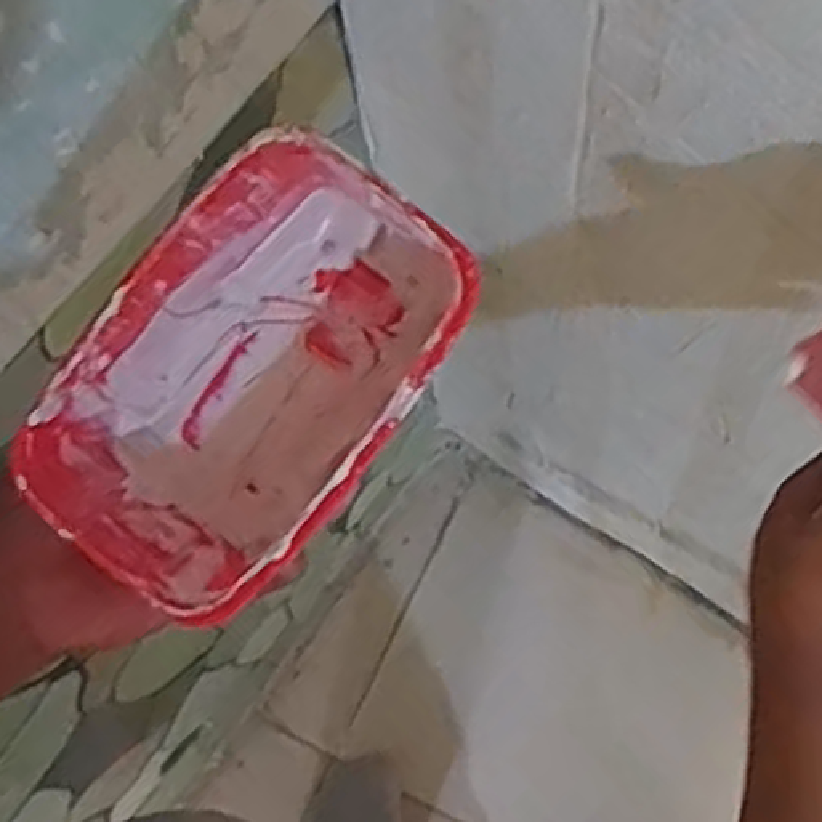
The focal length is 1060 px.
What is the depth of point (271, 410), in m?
0.347
